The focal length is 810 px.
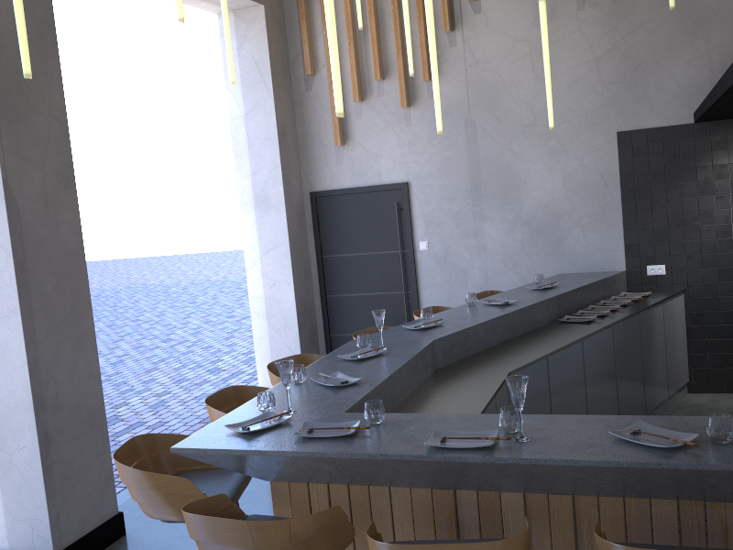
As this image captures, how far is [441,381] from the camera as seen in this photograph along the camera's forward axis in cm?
459

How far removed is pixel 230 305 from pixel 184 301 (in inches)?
79.2

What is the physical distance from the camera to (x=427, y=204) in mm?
7700

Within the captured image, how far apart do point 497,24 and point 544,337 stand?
10.4ft

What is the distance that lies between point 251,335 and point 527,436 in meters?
9.87

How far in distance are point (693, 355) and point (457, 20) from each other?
360 cm

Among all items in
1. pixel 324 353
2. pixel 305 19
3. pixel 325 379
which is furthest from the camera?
pixel 324 353

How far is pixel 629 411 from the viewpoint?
19.9ft

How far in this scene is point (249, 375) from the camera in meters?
9.74

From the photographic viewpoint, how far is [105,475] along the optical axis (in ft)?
16.5

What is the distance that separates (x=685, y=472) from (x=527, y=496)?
589 mm

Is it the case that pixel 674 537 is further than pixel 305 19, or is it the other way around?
pixel 305 19

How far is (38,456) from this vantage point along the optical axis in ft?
14.8

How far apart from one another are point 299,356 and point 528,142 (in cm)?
335

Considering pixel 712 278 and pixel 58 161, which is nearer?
pixel 58 161

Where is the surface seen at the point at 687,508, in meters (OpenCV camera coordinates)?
(1.08, 0.78, 2.78)

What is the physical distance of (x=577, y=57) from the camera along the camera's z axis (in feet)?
23.2

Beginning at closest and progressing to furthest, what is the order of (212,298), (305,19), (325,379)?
(325,379), (305,19), (212,298)

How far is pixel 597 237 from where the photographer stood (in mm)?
7233

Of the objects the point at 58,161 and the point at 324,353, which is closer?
the point at 58,161

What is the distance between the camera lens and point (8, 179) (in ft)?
14.4

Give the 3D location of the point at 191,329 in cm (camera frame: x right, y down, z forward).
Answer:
(-297, 93, 1375)

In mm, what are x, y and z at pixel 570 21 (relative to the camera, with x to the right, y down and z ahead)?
(1757, -2187, 7065)
